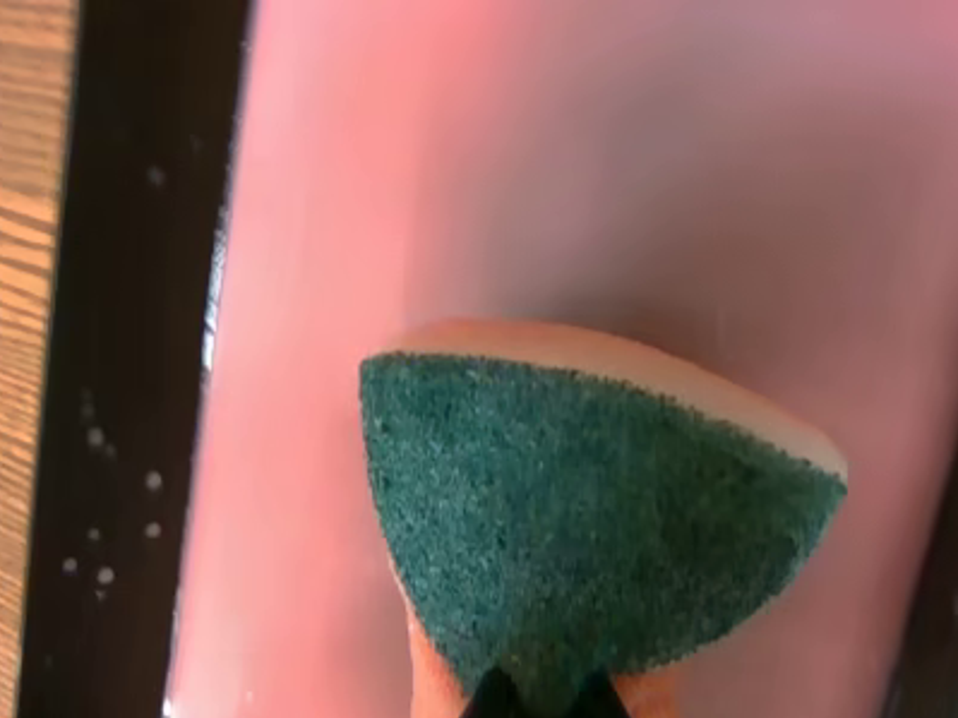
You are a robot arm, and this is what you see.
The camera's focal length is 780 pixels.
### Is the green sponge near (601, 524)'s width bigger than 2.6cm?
yes

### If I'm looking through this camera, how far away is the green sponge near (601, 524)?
8.7cm.

